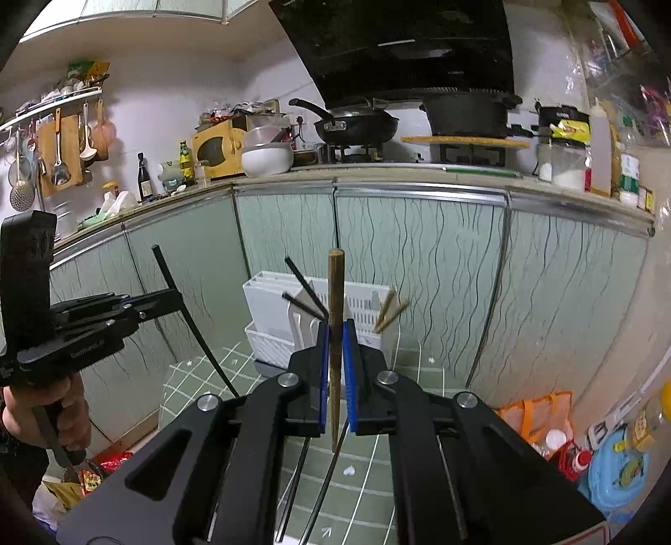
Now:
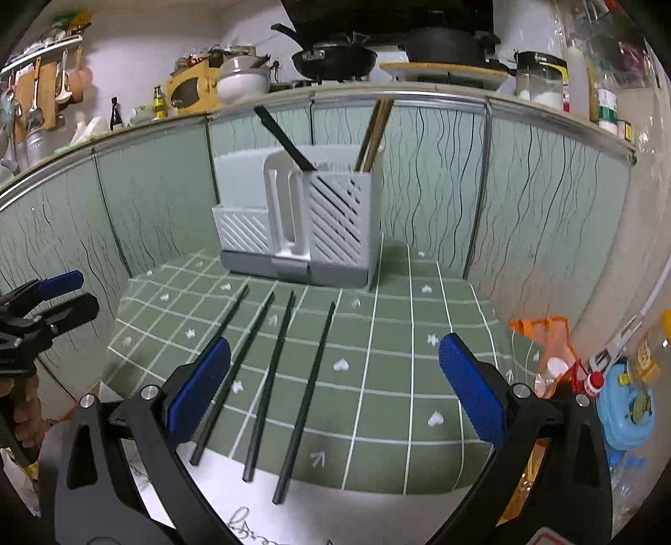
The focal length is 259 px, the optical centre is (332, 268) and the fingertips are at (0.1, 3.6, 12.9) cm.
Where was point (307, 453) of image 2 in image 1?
[320, 528]
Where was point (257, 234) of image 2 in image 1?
[286, 357]
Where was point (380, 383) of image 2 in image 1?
[376, 485]
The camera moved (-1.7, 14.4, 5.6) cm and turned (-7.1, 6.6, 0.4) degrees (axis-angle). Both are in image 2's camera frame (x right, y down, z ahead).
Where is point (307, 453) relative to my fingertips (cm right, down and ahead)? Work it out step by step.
Same point in image 1: (320, 528)
Lens distortion: too large to triangulate
Depth by eye ≈ 17.3 cm
Right of the camera ≈ -2.1 cm
Down from the camera ≈ 15.3 cm
Offset = (right, down, depth) - fingertips = (-2.1, 15.3, 17.3) - (0.1, 3.6, 12.9) = (-2.2, 11.7, 4.4) cm
If I closed now, would that point be between the fingertips? no
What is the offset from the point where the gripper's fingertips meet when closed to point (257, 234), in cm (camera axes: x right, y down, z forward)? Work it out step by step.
Same point in image 1: (286, 357)
Lens distortion: too large to triangulate
Depth by eye ≈ 35.1 cm
Right of the camera ≈ -10.6 cm
Down from the camera ≈ -4.8 cm
Offset = (right, down, depth) - fingertips = (-10.6, -4.8, 35.1) - (0.1, 3.6, 12.9) = (-10.7, -8.4, 22.2) cm
If I closed now, would that point be between the fingertips? no
